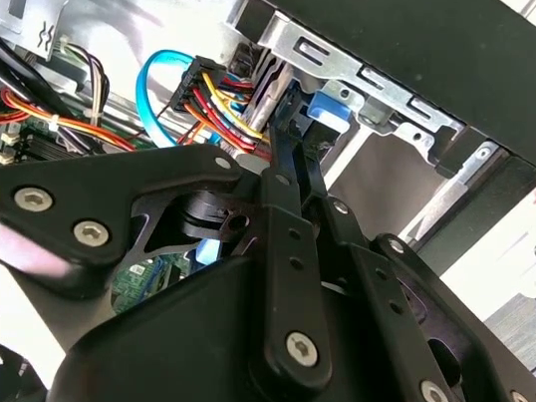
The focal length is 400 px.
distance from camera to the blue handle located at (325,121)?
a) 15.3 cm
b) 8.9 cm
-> a
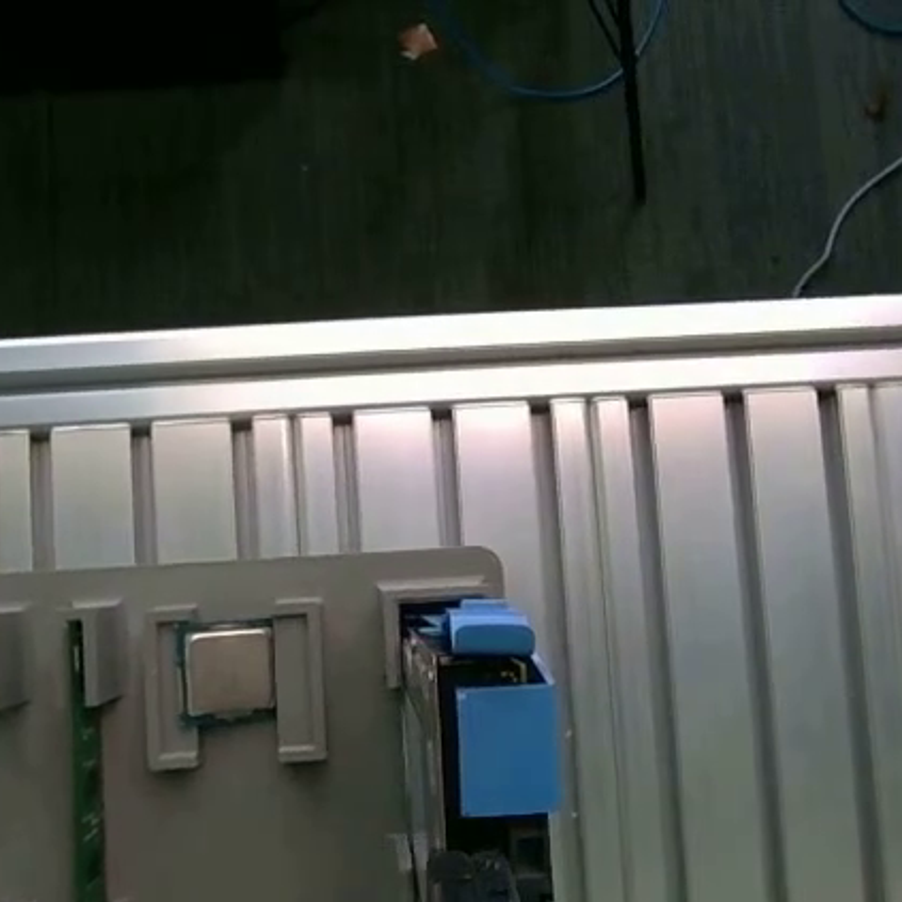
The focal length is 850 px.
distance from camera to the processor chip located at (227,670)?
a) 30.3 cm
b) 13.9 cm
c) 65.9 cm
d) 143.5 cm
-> a
